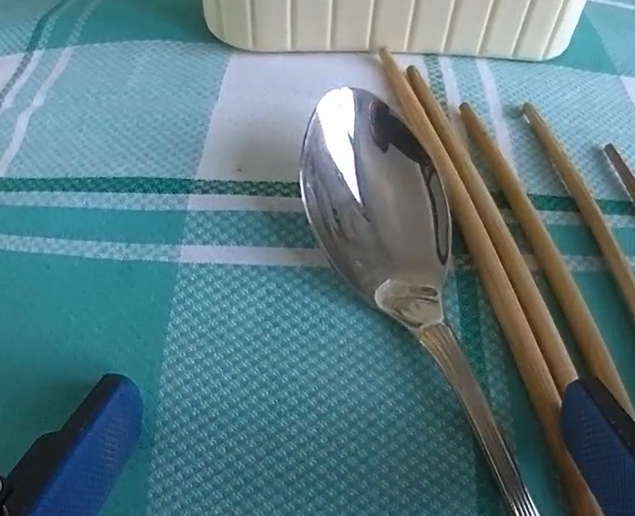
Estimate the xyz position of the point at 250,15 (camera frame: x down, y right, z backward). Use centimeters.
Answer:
(-8.8, -2.5, -16.8)

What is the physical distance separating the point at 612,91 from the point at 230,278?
0.17m

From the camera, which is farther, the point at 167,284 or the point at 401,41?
the point at 401,41

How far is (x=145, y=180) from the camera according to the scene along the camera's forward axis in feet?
0.49

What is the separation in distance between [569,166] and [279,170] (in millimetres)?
95

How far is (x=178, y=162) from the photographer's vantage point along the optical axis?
154mm

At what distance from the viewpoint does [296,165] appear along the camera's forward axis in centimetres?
15.4

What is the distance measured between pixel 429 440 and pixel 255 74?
13.6cm

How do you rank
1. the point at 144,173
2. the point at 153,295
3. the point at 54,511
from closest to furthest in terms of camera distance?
the point at 54,511 → the point at 153,295 → the point at 144,173

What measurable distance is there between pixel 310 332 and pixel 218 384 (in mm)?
26

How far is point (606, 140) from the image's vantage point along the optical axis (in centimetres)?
16.5

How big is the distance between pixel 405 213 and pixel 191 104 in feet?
0.29

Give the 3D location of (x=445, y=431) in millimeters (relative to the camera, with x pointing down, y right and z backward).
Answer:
(41, 30, -112)

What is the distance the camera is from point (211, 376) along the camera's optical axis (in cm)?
11.9

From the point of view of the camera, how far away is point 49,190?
5.78 inches

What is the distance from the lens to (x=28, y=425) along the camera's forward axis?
0.11m

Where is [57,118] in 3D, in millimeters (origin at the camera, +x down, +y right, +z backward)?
(-50, -97, -164)

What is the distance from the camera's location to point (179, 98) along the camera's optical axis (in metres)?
0.17

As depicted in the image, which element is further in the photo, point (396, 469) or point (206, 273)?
point (206, 273)

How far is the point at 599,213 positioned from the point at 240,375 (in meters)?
0.12

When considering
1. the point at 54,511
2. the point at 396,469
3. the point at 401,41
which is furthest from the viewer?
the point at 401,41

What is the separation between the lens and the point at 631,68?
192mm
